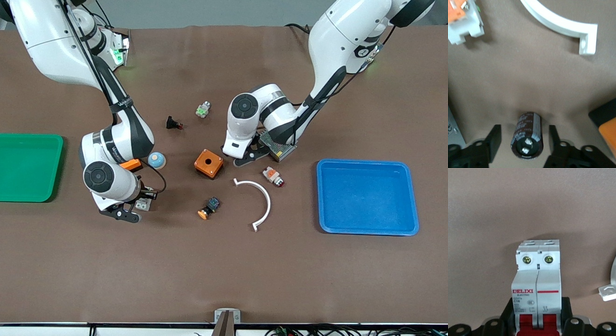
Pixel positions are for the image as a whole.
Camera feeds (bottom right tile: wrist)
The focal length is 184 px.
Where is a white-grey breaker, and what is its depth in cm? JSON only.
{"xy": [538, 285], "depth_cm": 13.3}
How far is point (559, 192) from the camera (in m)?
0.177
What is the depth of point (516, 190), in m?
0.175
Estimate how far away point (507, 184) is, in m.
0.174
